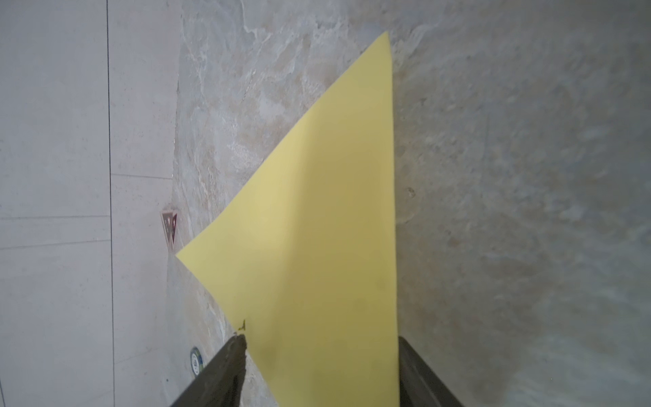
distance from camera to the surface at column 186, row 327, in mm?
Around 366 millimetres.
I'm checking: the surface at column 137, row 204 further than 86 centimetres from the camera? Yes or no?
no
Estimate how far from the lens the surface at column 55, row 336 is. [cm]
35.8 centimetres.
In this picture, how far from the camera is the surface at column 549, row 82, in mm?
That's 79 millimetres.
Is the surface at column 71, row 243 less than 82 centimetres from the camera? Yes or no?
yes
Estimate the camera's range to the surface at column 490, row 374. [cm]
The camera is 9.4 centimetres from the surface at column 490, row 374.
